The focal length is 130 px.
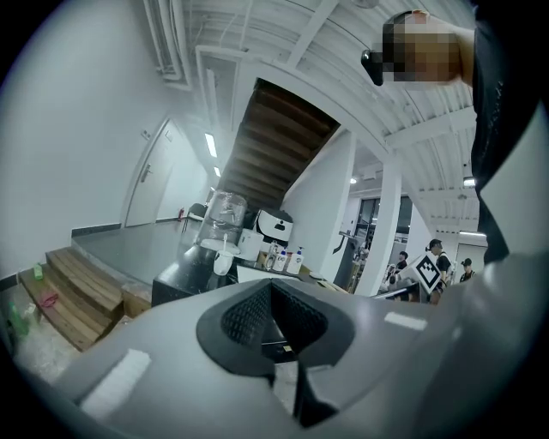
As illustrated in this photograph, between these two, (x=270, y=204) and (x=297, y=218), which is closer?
(x=297, y=218)

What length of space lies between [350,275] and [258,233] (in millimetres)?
1671

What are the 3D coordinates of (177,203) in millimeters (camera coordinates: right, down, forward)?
(-2844, -435, 3305)

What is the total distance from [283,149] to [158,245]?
2634mm

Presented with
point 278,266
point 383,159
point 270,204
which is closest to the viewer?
point 278,266

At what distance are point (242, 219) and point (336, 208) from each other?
126.7cm

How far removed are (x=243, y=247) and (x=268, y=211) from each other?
2.342 feet

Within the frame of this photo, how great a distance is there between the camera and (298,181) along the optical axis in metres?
2.616

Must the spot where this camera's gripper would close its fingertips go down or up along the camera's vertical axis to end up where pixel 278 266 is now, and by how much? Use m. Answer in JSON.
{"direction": "down", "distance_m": 0.273}

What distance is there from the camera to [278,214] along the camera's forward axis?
1.967 meters

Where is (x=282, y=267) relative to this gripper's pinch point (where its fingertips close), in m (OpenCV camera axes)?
(0.056, 0.292, 0.753)

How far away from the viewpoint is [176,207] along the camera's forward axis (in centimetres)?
331.9

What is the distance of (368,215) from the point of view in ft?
23.426

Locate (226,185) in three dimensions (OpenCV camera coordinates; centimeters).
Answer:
(-101.7, -71.7, 269.7)

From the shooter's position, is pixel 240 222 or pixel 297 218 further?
pixel 297 218

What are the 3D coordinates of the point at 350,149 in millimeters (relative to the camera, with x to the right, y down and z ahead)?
(1013, -906, 1439)

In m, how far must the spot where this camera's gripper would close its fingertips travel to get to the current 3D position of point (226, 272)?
0.502

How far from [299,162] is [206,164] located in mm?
3835

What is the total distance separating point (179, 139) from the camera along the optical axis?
2.203 meters

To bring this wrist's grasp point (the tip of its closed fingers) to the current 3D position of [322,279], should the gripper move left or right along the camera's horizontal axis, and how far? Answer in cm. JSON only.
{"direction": "right", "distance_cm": 38.4}

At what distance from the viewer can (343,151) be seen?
154.9 cm

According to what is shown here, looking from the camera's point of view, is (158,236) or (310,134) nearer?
(310,134)

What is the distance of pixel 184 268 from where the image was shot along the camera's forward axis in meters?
0.427

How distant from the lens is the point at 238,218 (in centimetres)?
181.8

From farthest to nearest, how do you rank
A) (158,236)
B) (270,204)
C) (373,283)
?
(270,204)
(158,236)
(373,283)

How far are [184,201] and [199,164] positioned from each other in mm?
1398

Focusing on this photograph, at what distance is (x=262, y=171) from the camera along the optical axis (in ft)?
8.145
